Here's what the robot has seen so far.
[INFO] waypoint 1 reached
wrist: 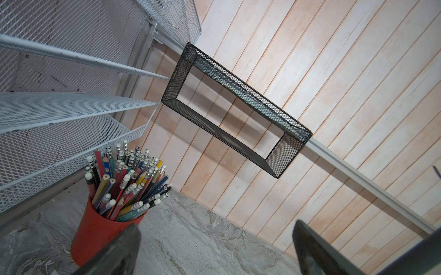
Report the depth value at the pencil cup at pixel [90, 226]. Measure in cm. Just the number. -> 22.7
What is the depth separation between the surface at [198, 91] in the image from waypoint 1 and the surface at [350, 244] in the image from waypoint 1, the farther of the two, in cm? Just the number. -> 13.8
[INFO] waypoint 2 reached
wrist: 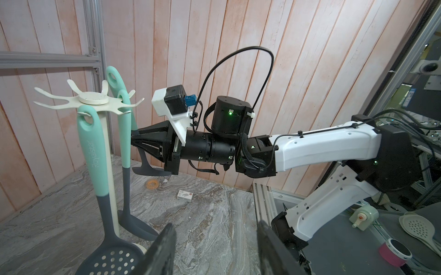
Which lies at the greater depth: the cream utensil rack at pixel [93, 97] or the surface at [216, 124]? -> surface at [216, 124]
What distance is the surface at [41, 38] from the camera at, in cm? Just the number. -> 43.0
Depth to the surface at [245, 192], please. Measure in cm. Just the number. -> 69.3
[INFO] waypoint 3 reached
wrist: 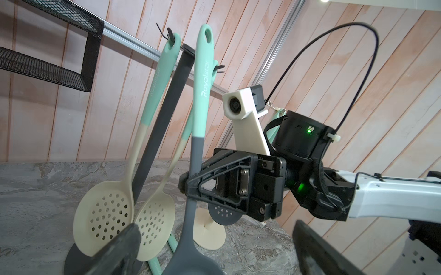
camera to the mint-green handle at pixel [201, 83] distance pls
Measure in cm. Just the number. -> 14.7
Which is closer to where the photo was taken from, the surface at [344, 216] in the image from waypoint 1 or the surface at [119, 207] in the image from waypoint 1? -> surface at [119, 207] in the image from waypoint 1
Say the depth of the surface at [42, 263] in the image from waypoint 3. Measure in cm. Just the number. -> 26.6
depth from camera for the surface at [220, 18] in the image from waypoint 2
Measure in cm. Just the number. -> 52.4
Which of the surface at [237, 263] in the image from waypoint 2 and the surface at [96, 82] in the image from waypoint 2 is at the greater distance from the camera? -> surface at [96, 82] in the image from waypoint 2
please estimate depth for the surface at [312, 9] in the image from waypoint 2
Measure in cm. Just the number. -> 48.4
